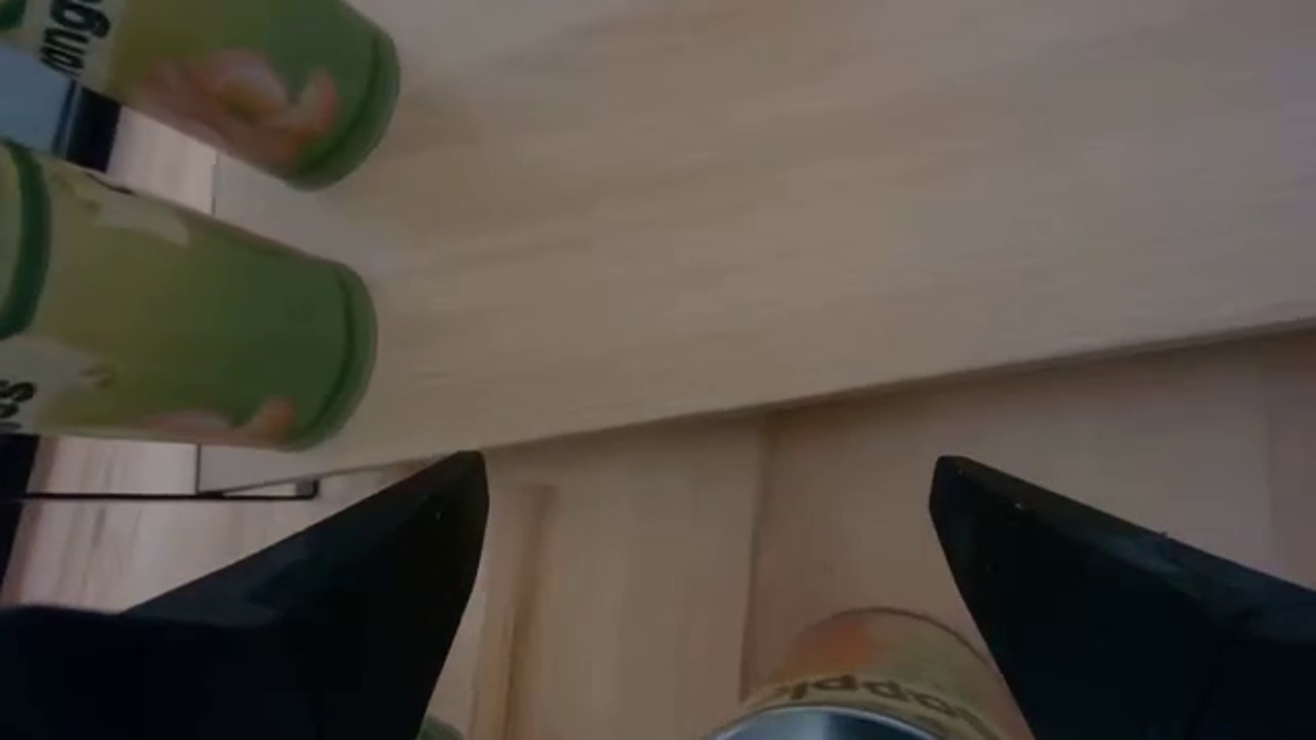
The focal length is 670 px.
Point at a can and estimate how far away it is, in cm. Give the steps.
Pixel: (190, 331)
Edges: (175, 439), (189, 211)
Apparent span = √((189 − 175)² + (439 − 211)²) = 228 px
True span ≈ 6.0 cm
Distance = focal length × true span ÷ apparent span = 670 × 6.0 ÷ 228 = 17.6 cm
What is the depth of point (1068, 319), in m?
0.152
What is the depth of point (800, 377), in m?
0.171
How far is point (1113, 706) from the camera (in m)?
0.071
